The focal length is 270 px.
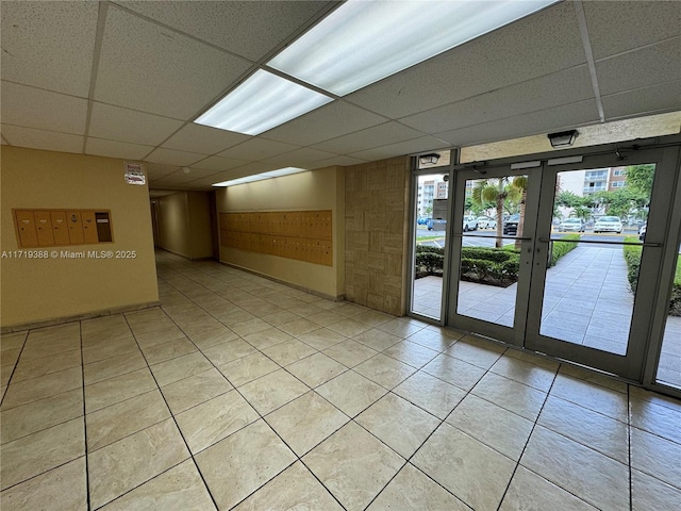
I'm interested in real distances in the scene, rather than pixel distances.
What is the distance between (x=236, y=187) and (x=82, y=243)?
12.8 ft

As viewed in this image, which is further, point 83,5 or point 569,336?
point 569,336

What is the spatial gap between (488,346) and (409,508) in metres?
2.32

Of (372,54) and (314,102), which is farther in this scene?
(314,102)

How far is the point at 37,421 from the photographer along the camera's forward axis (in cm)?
203

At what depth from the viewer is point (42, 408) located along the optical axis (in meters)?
2.16

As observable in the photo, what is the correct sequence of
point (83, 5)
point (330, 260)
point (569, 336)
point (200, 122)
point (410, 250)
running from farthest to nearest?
point (330, 260) → point (410, 250) → point (569, 336) → point (200, 122) → point (83, 5)

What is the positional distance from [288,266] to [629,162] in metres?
5.27

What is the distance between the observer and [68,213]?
151 inches

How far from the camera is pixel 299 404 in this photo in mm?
2232

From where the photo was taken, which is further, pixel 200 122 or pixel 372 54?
pixel 200 122

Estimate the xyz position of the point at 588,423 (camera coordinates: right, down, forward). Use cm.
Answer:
(189, 128, 205)

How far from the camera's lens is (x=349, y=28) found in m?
1.34

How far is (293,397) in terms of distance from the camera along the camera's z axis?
231 cm

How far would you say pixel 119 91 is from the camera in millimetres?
1875

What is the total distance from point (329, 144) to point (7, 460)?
361 centimetres

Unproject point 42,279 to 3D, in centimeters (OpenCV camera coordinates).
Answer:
(-412, 33, 372)

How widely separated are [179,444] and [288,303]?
9.89 ft

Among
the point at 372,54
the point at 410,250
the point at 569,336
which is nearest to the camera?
the point at 372,54

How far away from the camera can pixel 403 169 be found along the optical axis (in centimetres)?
389

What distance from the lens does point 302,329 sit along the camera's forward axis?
12.2 feet

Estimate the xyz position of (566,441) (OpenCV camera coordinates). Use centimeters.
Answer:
(158, 130, 188)

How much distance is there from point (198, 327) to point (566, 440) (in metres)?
4.06
